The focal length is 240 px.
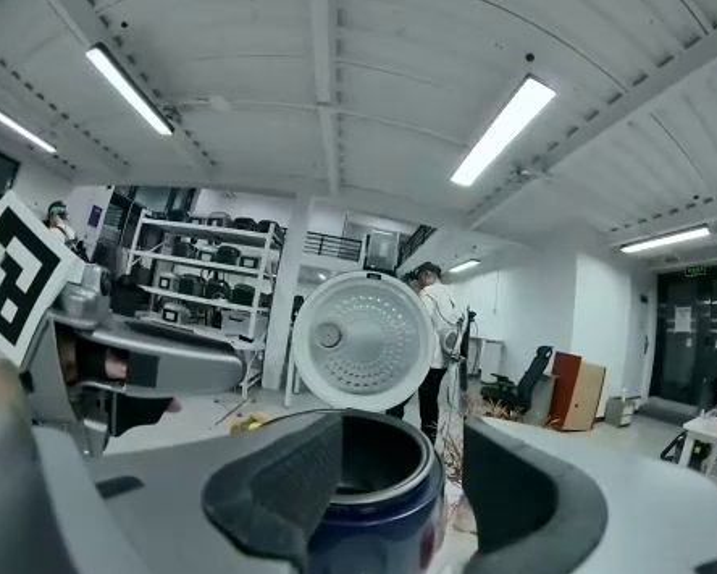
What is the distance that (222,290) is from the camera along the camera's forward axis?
285.2cm

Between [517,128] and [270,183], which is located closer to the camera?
[517,128]

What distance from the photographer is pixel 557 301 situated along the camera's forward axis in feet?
8.629

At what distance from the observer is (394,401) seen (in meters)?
0.426

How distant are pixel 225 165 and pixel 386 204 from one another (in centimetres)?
242.0

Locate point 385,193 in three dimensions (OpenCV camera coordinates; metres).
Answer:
(0.352, -1.339, 3.358)

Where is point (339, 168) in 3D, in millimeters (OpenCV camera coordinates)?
(-266, -1490, 2975)

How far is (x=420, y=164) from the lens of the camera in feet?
8.244

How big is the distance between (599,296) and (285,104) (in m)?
4.357

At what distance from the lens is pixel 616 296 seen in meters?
2.359

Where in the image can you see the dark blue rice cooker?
(365, 560)

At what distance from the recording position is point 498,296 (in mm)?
4023

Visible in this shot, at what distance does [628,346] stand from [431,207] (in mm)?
3835

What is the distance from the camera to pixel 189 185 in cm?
334.4

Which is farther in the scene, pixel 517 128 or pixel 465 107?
pixel 465 107

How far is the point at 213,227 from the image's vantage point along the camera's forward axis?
283.5cm

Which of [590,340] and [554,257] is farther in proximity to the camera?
[554,257]

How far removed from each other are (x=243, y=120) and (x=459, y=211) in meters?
2.992
